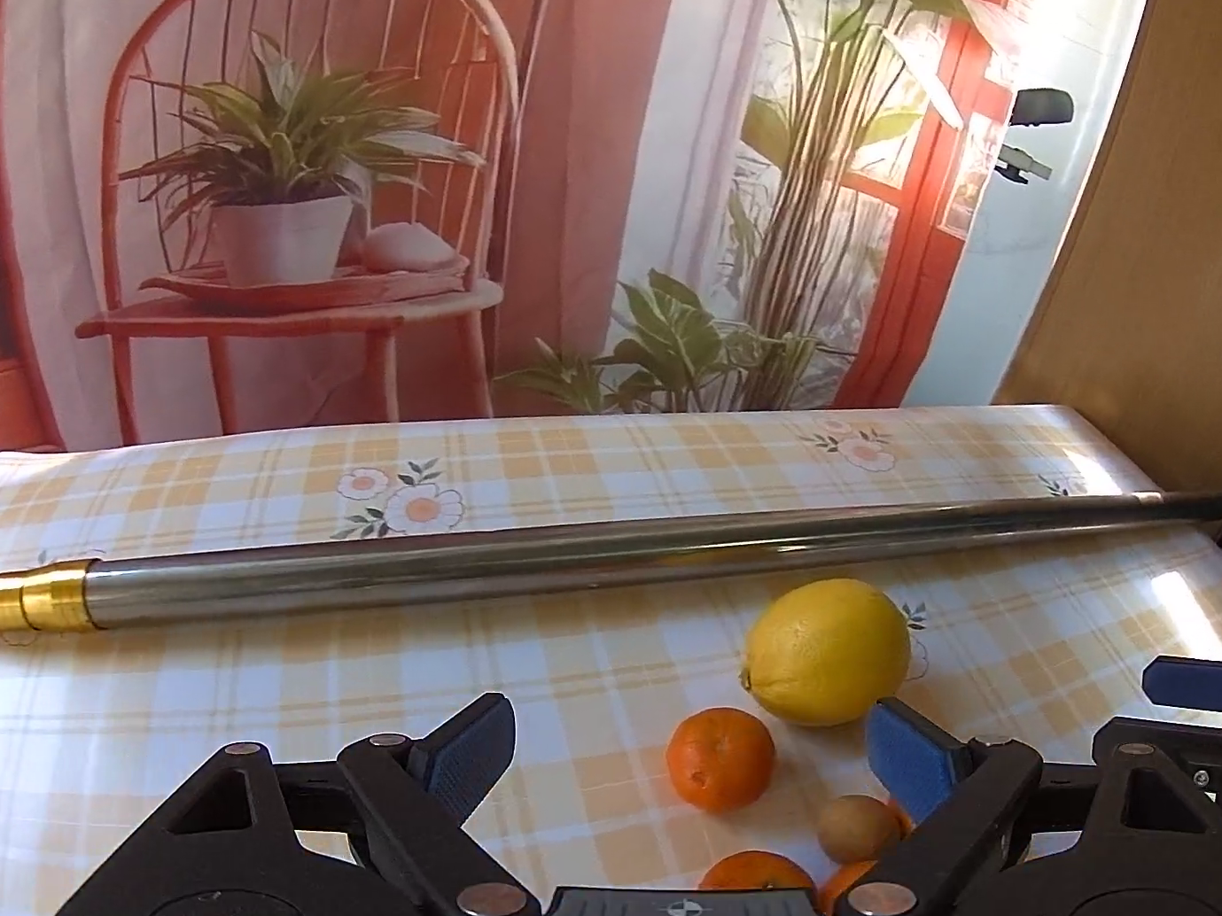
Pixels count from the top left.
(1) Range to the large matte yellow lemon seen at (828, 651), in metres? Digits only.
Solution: 0.220
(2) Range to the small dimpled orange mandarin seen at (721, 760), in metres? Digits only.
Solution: 0.200
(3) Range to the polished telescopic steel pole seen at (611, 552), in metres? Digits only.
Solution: 0.266
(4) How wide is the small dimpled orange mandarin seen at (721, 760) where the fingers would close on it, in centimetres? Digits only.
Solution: 3.6
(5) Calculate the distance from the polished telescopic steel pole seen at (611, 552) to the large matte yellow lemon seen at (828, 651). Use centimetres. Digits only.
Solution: 9.7
